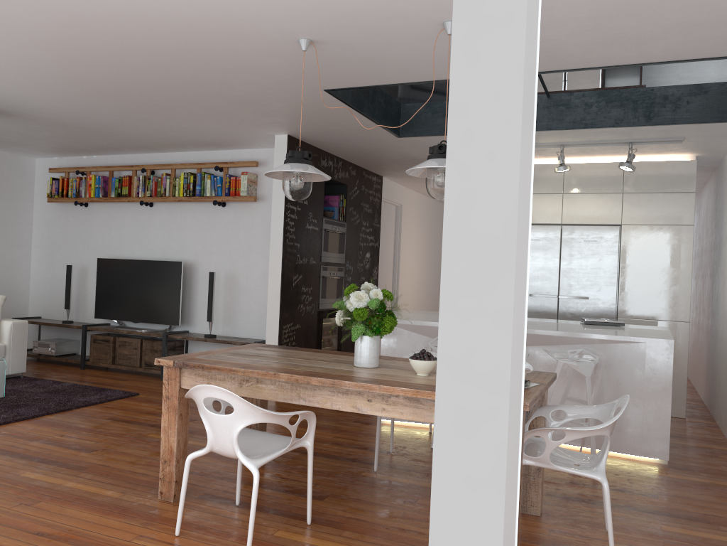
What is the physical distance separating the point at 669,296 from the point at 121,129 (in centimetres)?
550

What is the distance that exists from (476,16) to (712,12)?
110 inches

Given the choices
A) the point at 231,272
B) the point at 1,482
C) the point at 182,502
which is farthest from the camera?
the point at 231,272

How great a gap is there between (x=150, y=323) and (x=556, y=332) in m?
4.68

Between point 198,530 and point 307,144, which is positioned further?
point 307,144

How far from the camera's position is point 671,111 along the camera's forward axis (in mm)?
4929

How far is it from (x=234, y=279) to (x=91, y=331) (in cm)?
215

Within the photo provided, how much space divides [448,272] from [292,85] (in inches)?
154

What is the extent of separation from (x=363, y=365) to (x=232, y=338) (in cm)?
369

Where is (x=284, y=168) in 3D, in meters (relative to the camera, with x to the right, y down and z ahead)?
(-0.42, -0.55, 3.35)

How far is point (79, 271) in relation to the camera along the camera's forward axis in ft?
25.2

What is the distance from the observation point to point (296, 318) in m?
6.24

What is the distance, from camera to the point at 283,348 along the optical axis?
3953 millimetres

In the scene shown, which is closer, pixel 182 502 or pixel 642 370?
pixel 182 502

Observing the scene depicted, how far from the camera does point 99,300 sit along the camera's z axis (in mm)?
7290

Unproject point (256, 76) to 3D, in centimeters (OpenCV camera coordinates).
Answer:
(-71, -131, 421)

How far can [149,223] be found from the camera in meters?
7.27

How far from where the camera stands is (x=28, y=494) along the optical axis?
3261mm

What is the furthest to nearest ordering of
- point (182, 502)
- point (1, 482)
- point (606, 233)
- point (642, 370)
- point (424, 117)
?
point (606, 233) → point (424, 117) → point (642, 370) → point (1, 482) → point (182, 502)

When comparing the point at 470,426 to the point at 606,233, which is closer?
the point at 470,426

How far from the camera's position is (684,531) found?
3167 mm

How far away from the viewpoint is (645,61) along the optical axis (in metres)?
3.60

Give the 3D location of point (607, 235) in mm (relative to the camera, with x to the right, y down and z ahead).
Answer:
(2420, -370, 6248)
